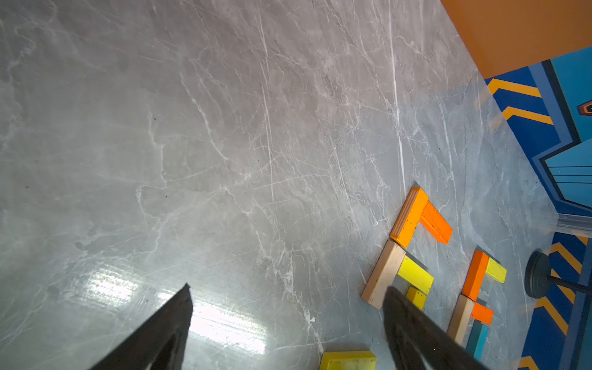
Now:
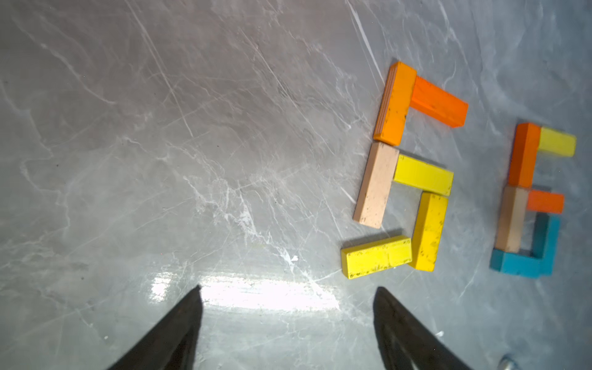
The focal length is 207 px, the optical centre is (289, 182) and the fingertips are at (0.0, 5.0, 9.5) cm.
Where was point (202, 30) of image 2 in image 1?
[304, 124]
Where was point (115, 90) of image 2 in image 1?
[231, 149]
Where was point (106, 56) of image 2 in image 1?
[234, 122]
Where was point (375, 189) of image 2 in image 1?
[384, 277]
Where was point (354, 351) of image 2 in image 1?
out of view
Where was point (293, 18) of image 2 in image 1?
[363, 135]
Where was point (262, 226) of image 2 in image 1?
[298, 287]
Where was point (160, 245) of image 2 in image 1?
[219, 284]
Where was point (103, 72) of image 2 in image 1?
[228, 133]
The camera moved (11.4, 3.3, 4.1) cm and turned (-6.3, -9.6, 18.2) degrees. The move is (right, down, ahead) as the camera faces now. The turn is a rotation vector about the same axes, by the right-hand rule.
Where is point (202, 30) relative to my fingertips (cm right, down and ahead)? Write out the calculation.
Same point in image 1: (304, 124)
Lens distortion: small
Corrected for the turn = (304, 124) rotated by (6.3, 9.6, -18.2) degrees = (316, 90)
Parallax in x = 316 - 202 = 114 px
Pixels from centre = 316 - 289 = 27 px
Depth = (focal length · move right - pixels from centre · move ahead) / parallax = (207 · 11.4 - 27 · 4.1) / 114 = (2359.8 - 110.7) / 114 = 2249.1 / 114 = 19.7 cm
Right of the camera ≈ -8.3 cm
Down from the camera ≈ -13.5 cm
Offset = (right, down, depth) - fingertips = (-8.3, -13.5, 19.7) - (0.0, 5.0, 9.5) = (-8.3, -18.5, 10.2) cm
Between the fingers? no
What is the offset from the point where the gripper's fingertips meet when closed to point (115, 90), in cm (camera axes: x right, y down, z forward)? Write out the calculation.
Same point in image 1: (231, 149)
Lens distortion: small
Corrected for the turn = (231, 149) rotated by (6.3, 9.6, -18.2) degrees = (255, 141)
Parallax in x = 255 - 115 = 140 px
Pixels from centre = 255 - 289 = -34 px
Depth = (focal length · move right - pixels from centre · move ahead) / parallax = (207 · 11.4 - (-34) · 4.1) / 140 = (2359.8 - (-139.4)) / 140 = 2499.2 / 140 = 17.9 cm
Right of the camera ≈ -15.1 cm
Down from the camera ≈ -7.4 cm
Offset = (right, down, depth) - fingertips = (-15.1, -7.4, 17.9) - (0.0, 5.0, 9.5) = (-15.1, -12.4, 8.4) cm
Between the fingers? no
